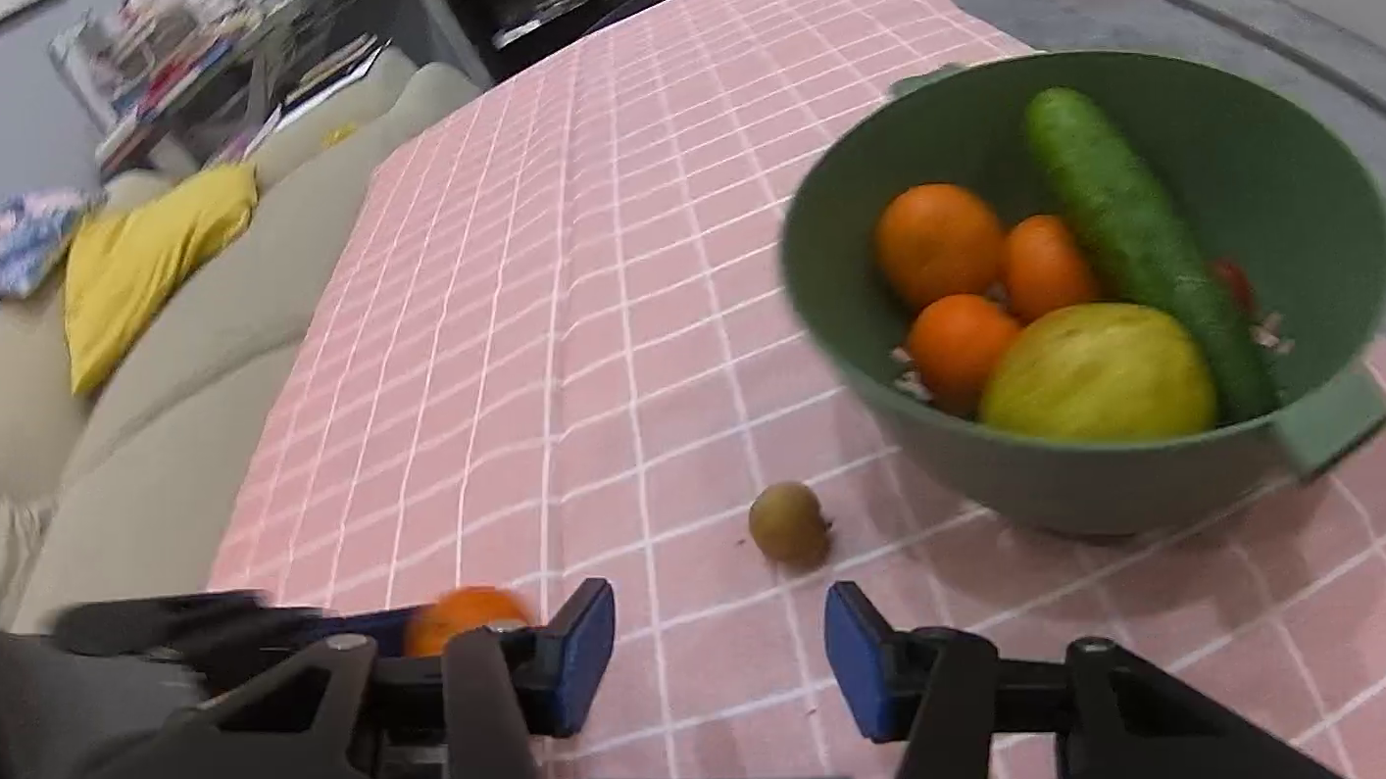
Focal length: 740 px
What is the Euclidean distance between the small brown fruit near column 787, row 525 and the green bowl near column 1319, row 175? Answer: 220 mm
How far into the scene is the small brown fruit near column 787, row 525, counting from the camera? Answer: 235 mm
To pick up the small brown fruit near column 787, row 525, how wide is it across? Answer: 24 mm
